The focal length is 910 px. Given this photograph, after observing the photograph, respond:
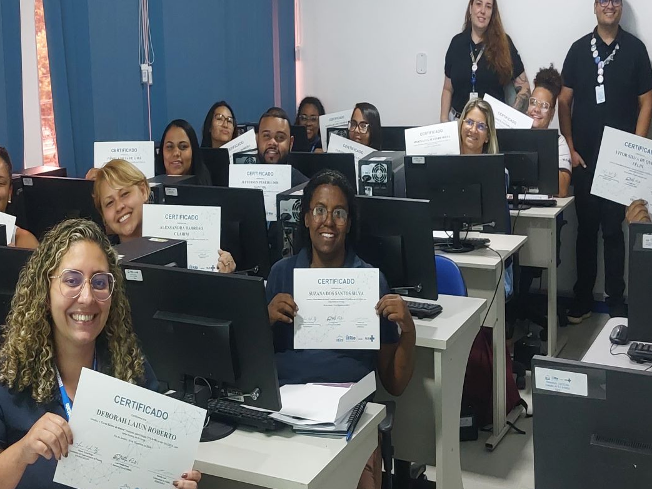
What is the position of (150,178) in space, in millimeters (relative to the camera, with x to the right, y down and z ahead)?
(-929, -350, 4804)

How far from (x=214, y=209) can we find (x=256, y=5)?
14.6ft

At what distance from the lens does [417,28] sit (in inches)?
283

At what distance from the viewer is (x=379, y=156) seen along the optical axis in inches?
179

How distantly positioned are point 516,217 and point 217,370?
123 inches

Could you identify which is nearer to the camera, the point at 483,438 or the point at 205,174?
the point at 483,438

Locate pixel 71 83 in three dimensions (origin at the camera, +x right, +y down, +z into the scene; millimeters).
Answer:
(-1569, -992, 5573)

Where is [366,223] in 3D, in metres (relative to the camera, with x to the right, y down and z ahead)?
(0.14, -0.07, 3.19)

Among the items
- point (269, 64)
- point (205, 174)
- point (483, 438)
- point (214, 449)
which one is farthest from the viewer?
point (269, 64)

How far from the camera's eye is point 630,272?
8.77ft

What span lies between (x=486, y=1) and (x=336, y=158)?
2621mm

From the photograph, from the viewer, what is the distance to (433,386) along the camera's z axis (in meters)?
3.02

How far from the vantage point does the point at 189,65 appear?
643 centimetres

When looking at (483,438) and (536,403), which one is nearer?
(536,403)

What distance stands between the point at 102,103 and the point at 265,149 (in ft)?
3.53

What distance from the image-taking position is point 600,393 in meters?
1.40

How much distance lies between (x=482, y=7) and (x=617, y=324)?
408 cm

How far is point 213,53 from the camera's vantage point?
6703mm

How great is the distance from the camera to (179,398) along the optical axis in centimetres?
229

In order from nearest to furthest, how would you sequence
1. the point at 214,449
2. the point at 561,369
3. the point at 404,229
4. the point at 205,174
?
the point at 561,369
the point at 214,449
the point at 404,229
the point at 205,174

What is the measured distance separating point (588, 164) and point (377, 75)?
1940 mm

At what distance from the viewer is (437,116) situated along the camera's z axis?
7194 mm

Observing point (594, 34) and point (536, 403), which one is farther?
point (594, 34)
